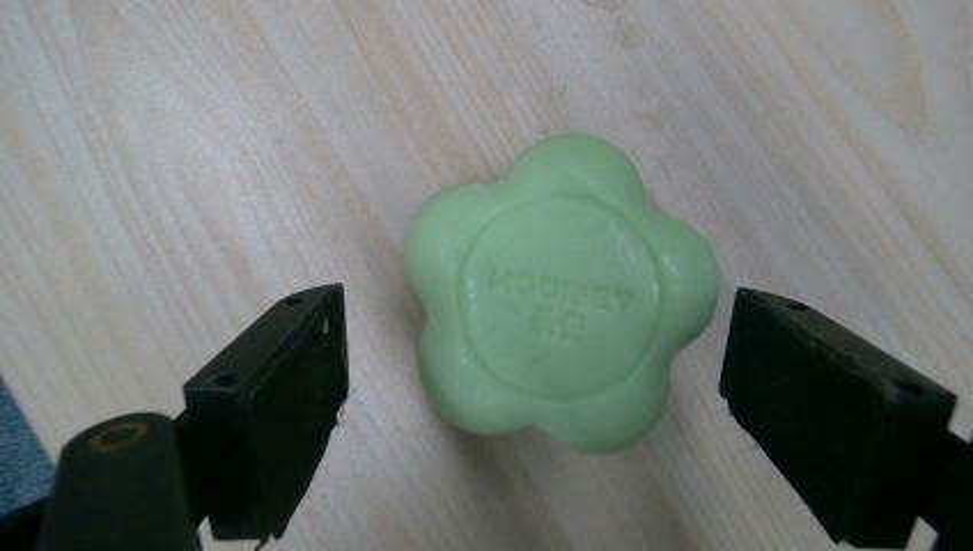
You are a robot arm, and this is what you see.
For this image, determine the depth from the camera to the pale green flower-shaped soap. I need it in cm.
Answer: Around 9.6 cm
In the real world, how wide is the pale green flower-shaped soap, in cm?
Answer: Around 6.0 cm
